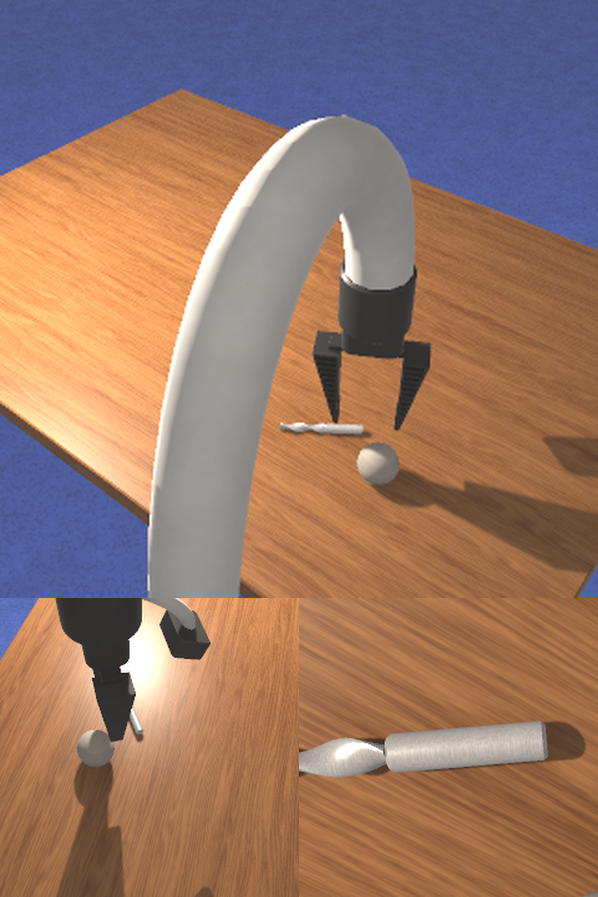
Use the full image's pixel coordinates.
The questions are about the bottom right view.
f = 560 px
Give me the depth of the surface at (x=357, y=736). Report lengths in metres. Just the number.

0.166

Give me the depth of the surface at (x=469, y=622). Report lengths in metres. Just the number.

0.153

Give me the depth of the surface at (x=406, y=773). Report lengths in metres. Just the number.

0.167

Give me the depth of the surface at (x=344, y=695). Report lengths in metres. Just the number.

0.163

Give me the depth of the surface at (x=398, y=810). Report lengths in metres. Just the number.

0.170

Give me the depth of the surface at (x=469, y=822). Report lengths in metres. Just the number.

0.168

